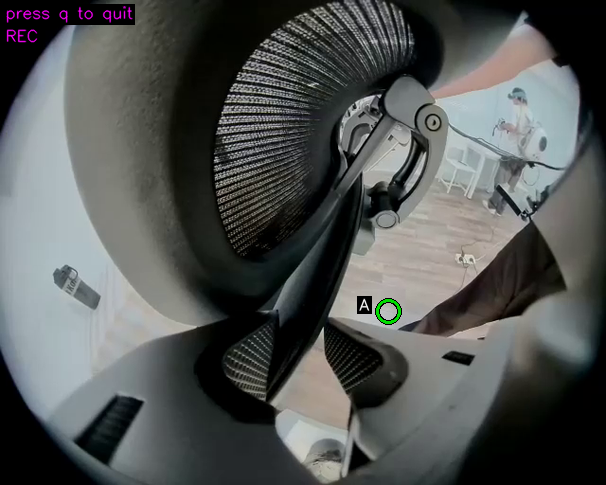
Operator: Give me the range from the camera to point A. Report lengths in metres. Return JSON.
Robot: {"result_m": 0.872}
